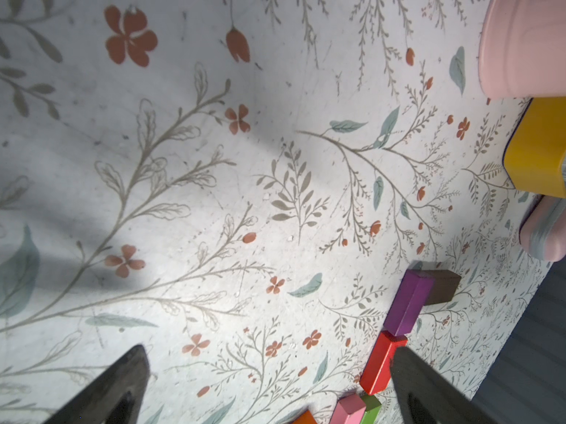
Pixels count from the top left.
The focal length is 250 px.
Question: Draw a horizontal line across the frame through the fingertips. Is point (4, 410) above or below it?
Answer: below

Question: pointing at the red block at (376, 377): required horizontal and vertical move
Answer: right by 10.2 cm, down by 14.9 cm

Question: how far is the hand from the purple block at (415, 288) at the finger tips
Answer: roughly 17.9 cm

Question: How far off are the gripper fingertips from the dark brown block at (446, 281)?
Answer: roughly 23.0 cm

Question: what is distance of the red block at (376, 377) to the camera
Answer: roughly 24.0 cm

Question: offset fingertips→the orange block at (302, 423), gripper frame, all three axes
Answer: right by 2.7 cm, down by 15.7 cm, forward by 5.4 cm

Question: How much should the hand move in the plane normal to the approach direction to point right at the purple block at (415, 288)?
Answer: right by 12.8 cm, down by 6.3 cm

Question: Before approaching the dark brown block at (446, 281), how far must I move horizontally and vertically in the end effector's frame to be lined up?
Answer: right by 17.4 cm, down by 7.4 cm

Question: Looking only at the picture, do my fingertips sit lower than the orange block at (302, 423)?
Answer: no

